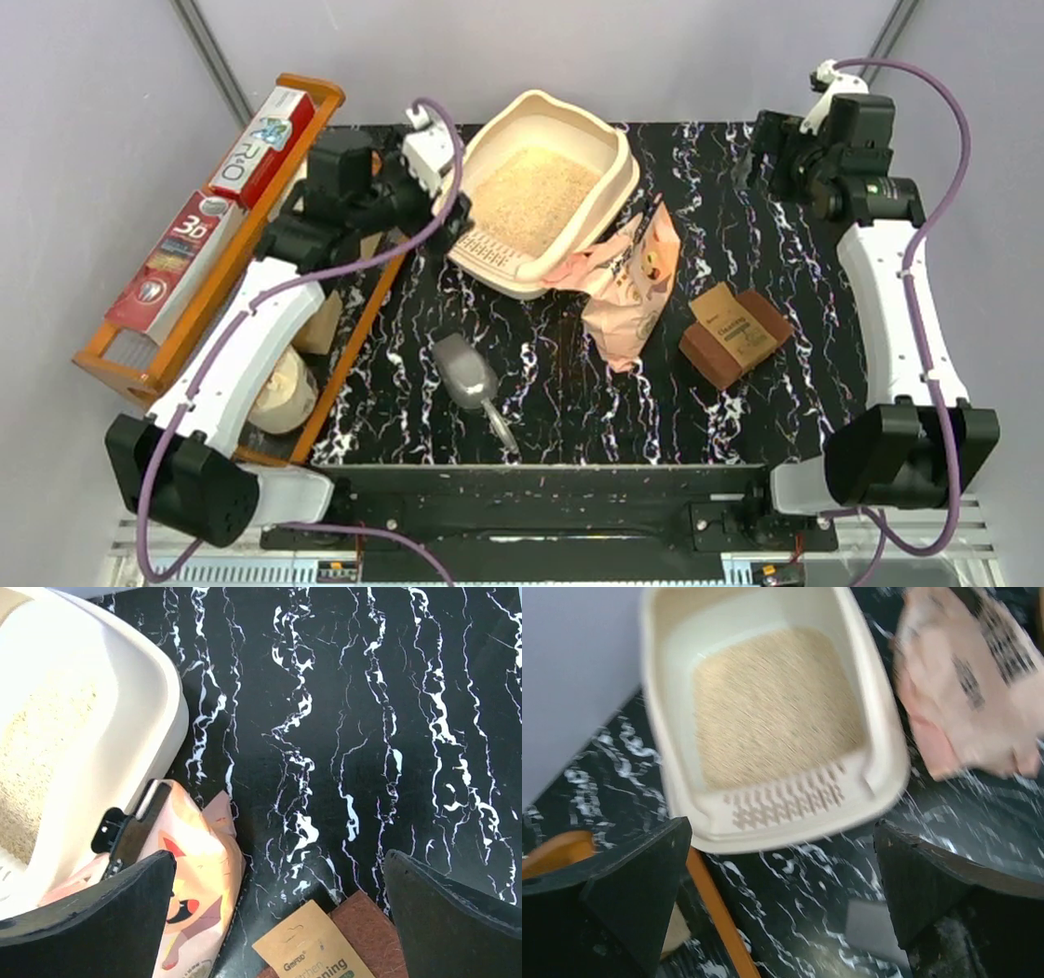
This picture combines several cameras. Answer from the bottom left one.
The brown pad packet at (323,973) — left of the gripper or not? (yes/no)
No.
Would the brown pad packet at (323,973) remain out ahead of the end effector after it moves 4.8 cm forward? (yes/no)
No.
